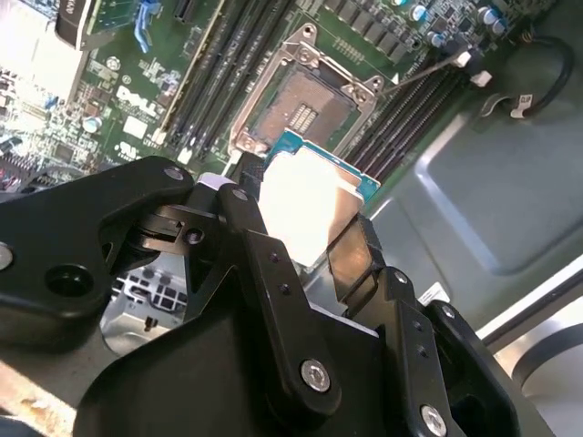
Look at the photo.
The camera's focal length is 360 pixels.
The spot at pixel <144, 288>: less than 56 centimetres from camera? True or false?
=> True
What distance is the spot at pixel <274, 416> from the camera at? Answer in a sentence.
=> The spot at pixel <274, 416> appears at a camera distance of 6.1 centimetres.
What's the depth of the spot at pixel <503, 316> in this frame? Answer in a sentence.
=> The spot at pixel <503, 316> lies at roughly 15.3 centimetres from the camera.
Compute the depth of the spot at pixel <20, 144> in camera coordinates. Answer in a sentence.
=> The estimated depth of the spot at pixel <20, 144> from the camera is 25.1 centimetres.
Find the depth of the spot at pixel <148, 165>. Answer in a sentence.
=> From the viewpoint of this photo, the spot at pixel <148, 165> is 9.9 centimetres away.
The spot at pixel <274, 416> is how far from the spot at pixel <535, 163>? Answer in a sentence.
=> The actual distance between the spot at pixel <535, 163> and the spot at pixel <274, 416> is close to 19.4 centimetres.
